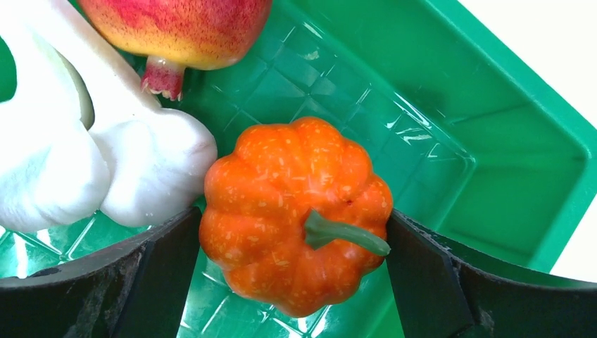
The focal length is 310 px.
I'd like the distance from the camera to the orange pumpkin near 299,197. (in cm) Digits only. 10.9
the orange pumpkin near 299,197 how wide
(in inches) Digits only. 2.7
